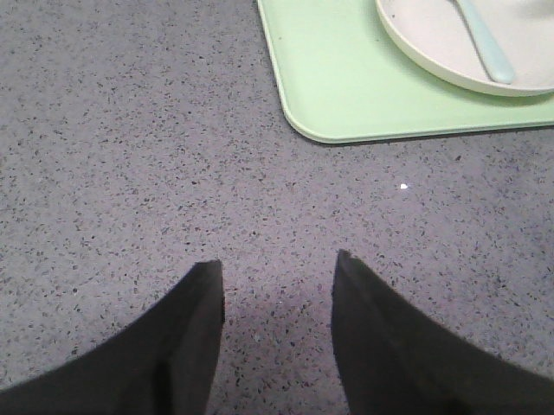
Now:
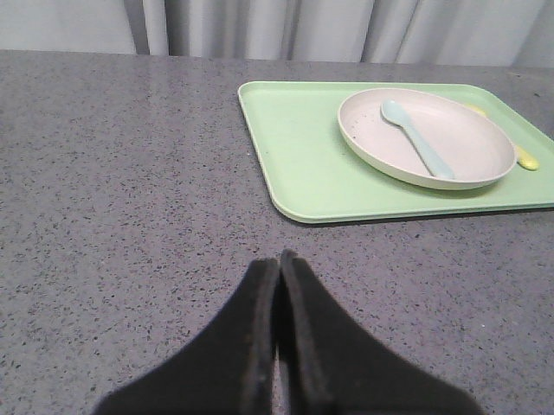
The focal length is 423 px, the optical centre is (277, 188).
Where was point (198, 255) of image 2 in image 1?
[193, 184]
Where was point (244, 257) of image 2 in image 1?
[248, 186]
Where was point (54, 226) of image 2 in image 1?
[20, 143]
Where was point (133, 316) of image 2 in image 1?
[118, 262]
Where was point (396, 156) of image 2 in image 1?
[443, 44]
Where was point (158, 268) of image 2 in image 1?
[146, 201]
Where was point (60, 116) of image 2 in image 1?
out of view
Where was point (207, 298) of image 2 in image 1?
[203, 241]
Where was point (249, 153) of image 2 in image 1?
[258, 39]
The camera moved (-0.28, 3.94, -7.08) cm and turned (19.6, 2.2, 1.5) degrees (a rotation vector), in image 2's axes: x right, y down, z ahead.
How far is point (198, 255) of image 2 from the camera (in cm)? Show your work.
In image 1: (193, 184)
Lens distortion: small
With the camera's turn undone = (193, 184) rotated by (-19.6, -2.2, -1.5) degrees = (172, 337)
Disparity in y = 337 - 255 = 82 px
Pixels from centre = 337 - 188 = 149 px
Depth = (focal length × move down - pixels from centre × move ahead) / disparity = (423 × 3.94 - 149 × (-7.08)) / 82 = (1666.62 - (-1054.92)) / 82 = 2721.54 / 82 = 33.2 cm
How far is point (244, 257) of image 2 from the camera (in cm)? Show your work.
In image 1: (248, 186)
Lens distortion: small
With the camera's turn undone = (248, 186) rotated by (-19.6, -2.2, -1.5) degrees = (231, 338)
Disparity in y = 338 - 257 = 81 px
Pixels from centre = 338 - 188 = 150 px
Depth = (focal length × move down - pixels from centre × move ahead) / disparity = (423 × 3.94 - 150 × (-7.08)) / 81 = (1666.62 - (-1062)) / 81 = 2728.62 / 81 = 33.7 cm
